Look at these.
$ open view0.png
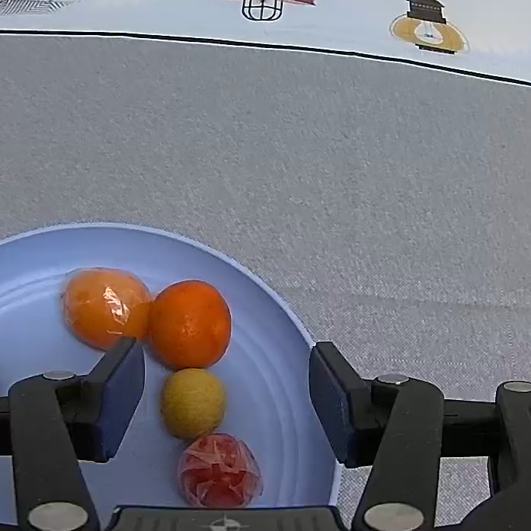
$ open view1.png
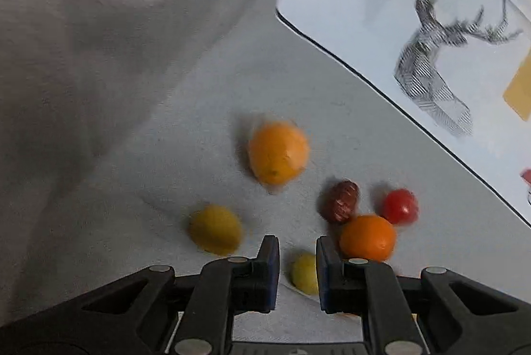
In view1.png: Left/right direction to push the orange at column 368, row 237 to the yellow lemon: left.
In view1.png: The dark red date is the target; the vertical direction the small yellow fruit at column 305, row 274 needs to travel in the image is up.
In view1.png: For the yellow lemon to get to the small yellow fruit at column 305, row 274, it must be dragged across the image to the right.
